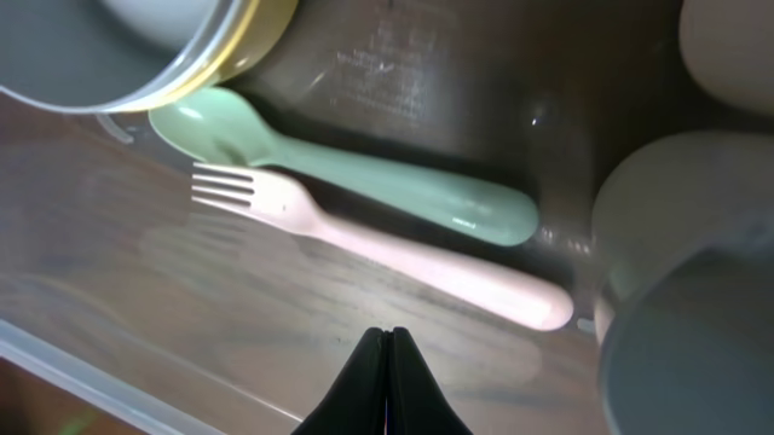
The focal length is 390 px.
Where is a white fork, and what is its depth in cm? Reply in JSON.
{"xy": [523, 297], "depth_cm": 15.3}
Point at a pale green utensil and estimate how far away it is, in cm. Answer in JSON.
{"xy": [211, 125], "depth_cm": 16.7}
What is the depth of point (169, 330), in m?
0.215
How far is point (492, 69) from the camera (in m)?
0.143
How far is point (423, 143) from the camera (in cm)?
15.6
